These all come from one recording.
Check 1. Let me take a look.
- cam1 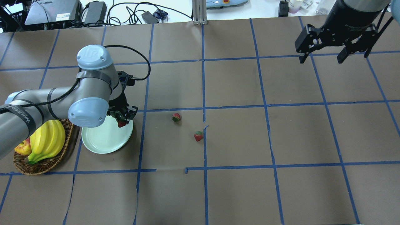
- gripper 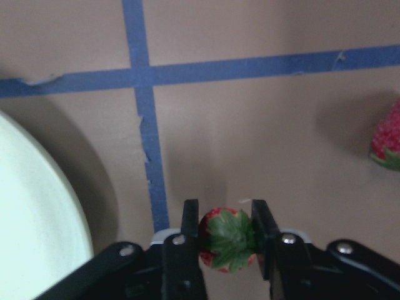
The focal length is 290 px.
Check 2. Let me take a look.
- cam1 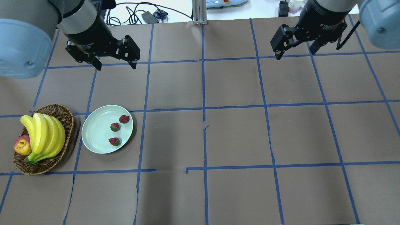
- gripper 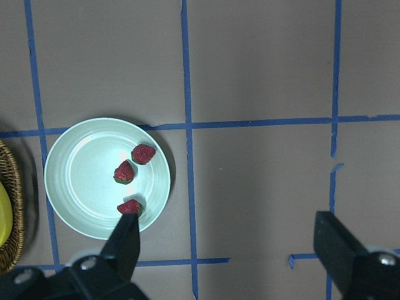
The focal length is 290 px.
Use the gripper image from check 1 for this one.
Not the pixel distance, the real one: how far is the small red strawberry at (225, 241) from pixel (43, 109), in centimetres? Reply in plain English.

Around 14.7 centimetres, point to point.

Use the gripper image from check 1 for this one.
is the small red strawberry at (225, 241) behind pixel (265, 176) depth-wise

no

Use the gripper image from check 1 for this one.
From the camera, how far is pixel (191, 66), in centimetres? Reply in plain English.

18.1 centimetres.

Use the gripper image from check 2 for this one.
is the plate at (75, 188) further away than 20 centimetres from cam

yes

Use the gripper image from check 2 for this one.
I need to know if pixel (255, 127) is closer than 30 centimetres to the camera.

no

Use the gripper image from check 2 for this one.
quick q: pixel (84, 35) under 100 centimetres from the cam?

yes

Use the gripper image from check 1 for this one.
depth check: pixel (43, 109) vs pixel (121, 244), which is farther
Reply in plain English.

My answer is pixel (43, 109).

